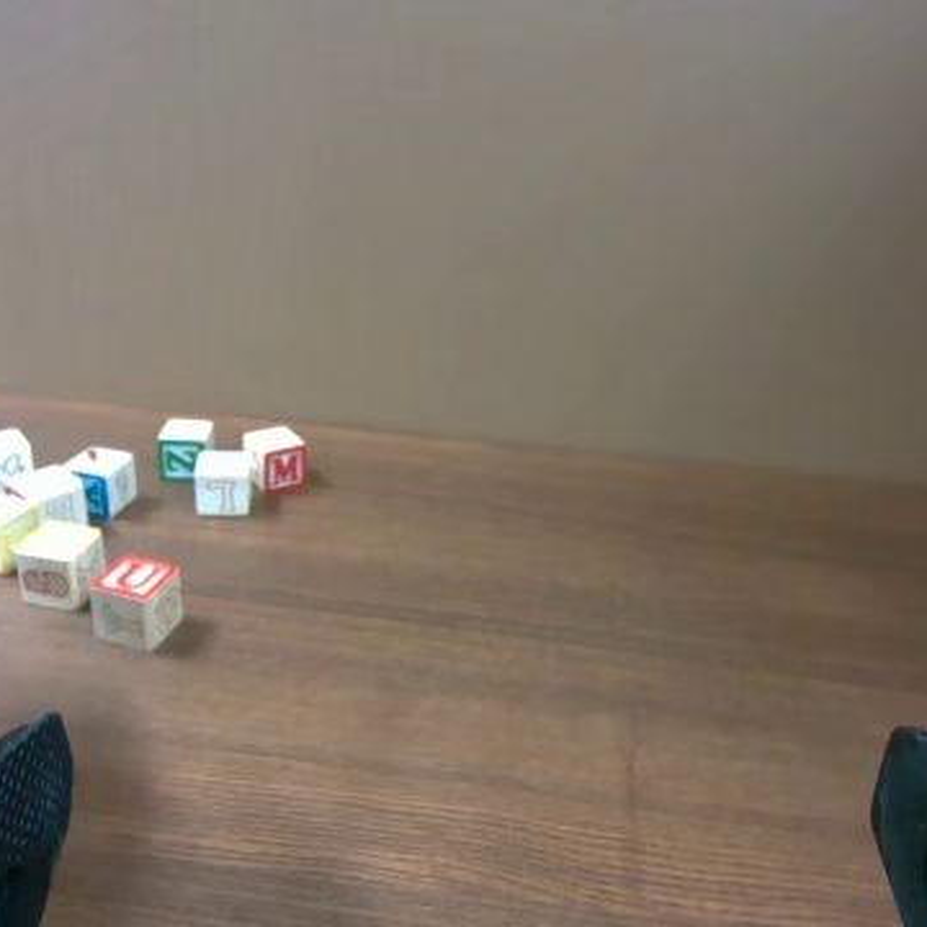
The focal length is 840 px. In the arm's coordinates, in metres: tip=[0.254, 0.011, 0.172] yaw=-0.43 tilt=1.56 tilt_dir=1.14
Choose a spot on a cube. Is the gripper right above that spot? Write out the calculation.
Cube: pixel (135, 588)
Spot straight below the gripper: below the image
Offset right in the image ≈ -0.142 m
Offset up in the image ≈ 0.248 m
Image right, in the arm's axes = (cos(yaw), sin(yaw)) = (cos(-0.43), sin(-0.43)) = (0.909, -0.417)
Image up, in the arm's axes = (-sin(yaw), cos(yaw)) = (0.417, 0.909)
Move = offset right · image right + offset up · image up = -0.142 · (0.909, -0.417) + 0.248 · (0.417, 0.909) = (-0.026, 0.285) m
New position = tip + move = (0.254, 0.011) + (-0.026, 0.285) = (0.228, 0.296) m
Distance to move = √((-0.026)² + 0.285²) = 0.286 m
Lined up (within 0.02 m)? 0.286 ≥ 0.02, so no
